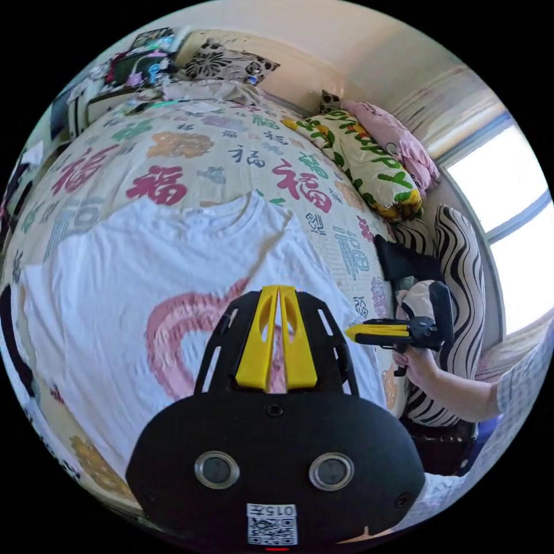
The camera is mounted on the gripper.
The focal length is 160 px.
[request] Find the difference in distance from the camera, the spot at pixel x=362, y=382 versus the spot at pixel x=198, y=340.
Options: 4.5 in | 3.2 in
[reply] 4.5 in
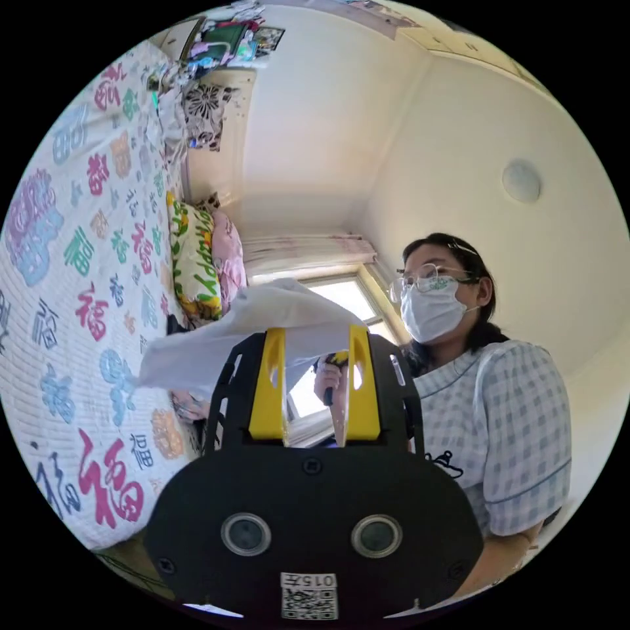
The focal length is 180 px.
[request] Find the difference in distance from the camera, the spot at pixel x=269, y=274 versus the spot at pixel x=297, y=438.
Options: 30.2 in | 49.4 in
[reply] 30.2 in
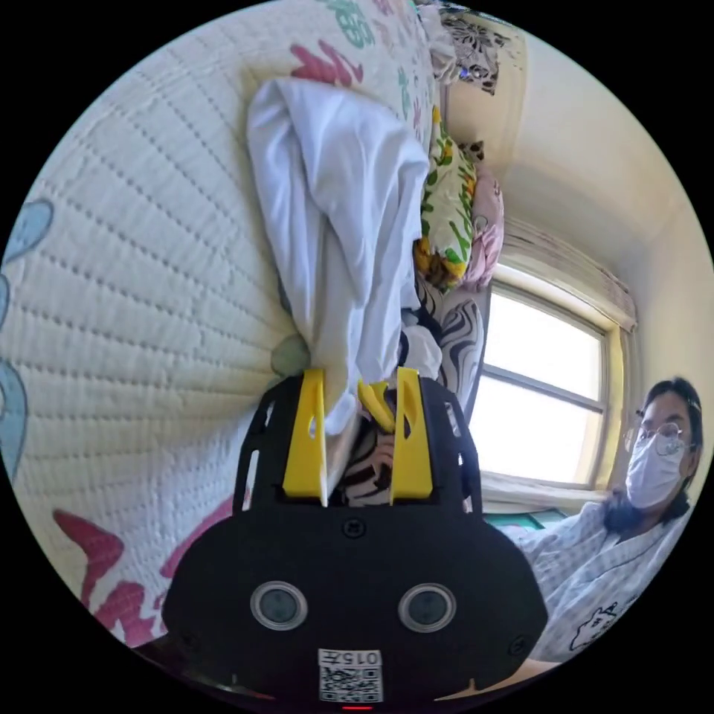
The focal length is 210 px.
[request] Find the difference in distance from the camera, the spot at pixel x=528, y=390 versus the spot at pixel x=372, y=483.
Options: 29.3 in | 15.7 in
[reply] 29.3 in
